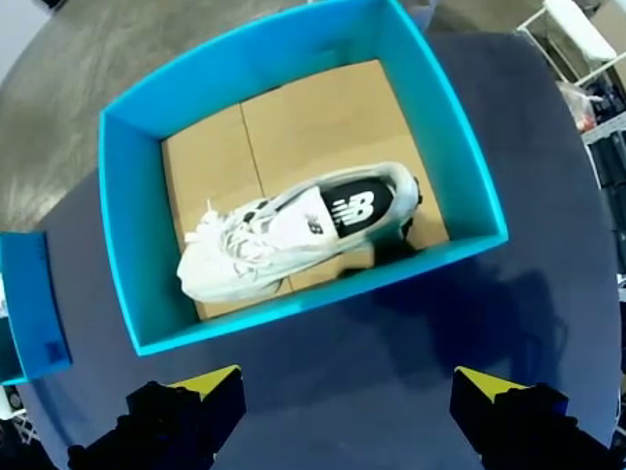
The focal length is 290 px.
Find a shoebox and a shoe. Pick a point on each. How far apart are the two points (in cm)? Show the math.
Shoebox: at (241, 74), depth ≈ 29.5 cm
Shoe: at (238, 254), depth ≈ 27.6 cm
Difference across the image ≈ 23.5 cm
Depth difference = 29.5 − 27.6 = 1.9 cm
Straight-line distance = √(difference across the image² + depth difference²) = √(23.5² + 1.9²) = 23.6 cm
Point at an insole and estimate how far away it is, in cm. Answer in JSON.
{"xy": [359, 203], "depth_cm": 31.3}
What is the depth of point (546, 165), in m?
0.35
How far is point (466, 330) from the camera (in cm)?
36.3
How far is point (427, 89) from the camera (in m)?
0.25
